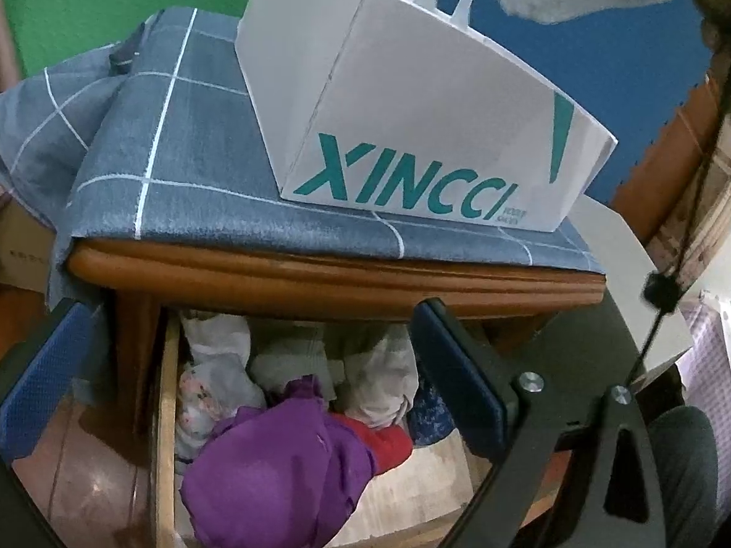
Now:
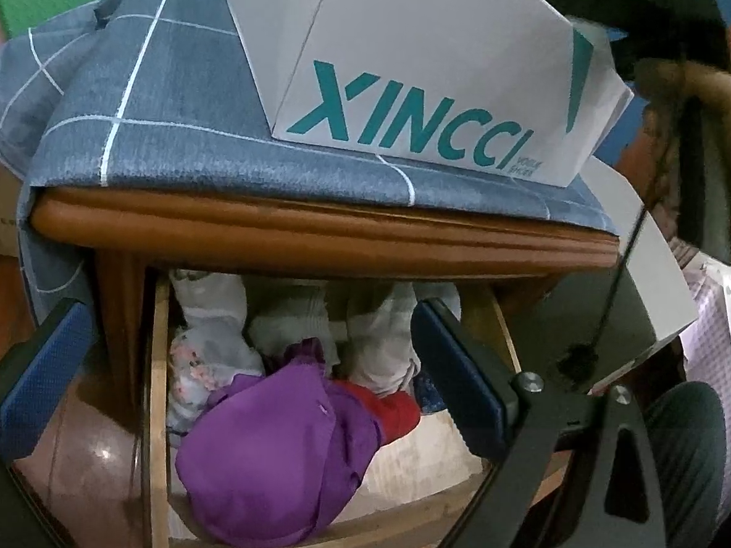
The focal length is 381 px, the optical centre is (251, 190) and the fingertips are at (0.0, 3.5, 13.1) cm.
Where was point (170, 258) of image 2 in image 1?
[187, 300]
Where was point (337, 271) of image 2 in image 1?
[334, 314]
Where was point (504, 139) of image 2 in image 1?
[489, 193]
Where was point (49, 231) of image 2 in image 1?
[84, 275]
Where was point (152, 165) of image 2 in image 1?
[180, 223]
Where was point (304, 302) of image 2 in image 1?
[303, 342]
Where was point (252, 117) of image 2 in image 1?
[263, 179]
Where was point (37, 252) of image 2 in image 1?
[68, 291]
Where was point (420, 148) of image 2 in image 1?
[412, 205]
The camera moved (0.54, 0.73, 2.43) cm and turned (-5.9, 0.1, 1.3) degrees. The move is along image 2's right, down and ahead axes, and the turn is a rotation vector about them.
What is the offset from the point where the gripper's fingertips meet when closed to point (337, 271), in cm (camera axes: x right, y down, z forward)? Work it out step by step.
Same point in image 1: (334, 314)
Lens distortion: small
With the camera's turn undone = (334, 314) rotated by (5.9, -0.1, -1.3) degrees = (333, 270)
Disparity in x = 333 - 337 = -4 px, too small to triangulate
Depth ~ 16.5 cm
Right of the camera = (x - centre x) * depth / focal length = (337 - 251) * 16.5 / 381 = 3.7 cm
Down from the camera = (y - centre y) * depth / focal length = (271 - 190) * 16.5 / 381 = 3.5 cm
Offset = (right, down, depth) - fingertips = (3.7, 3.5, 16.5) - (0.0, 3.5, 13.1) = (3.7, 0.0, 3.4) cm
Would closing now pinch that exact spot? no
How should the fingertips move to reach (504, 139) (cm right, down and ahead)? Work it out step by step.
Same point in image 1: (489, 193)
Lens distortion: too large to triangulate
Depth ~ 19.3 cm
Right of the camera ~ 15.3 cm
Down from the camera ~ -3.1 cm
Offset = (right, down, depth) - fingertips = (15.3, -3.1, 19.3) - (0.0, 3.5, 13.1) = (15.3, -6.6, 6.2) cm
Would closing now pinch that exact spot? no
